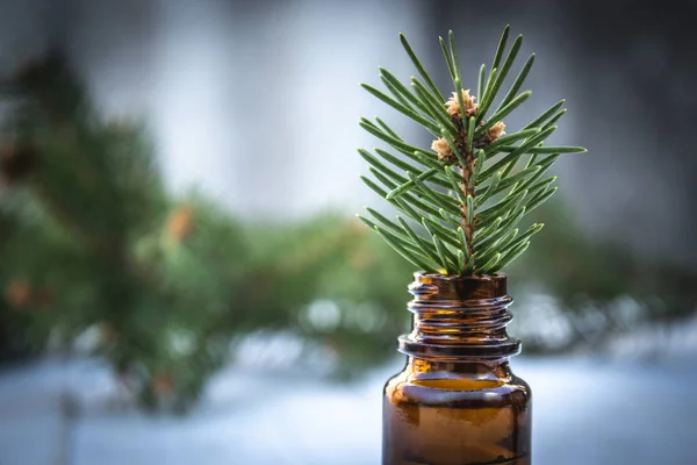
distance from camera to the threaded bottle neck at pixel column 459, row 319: 22.4 cm.
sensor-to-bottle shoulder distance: 22.0 cm.
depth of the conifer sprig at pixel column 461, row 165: 23.0 cm.
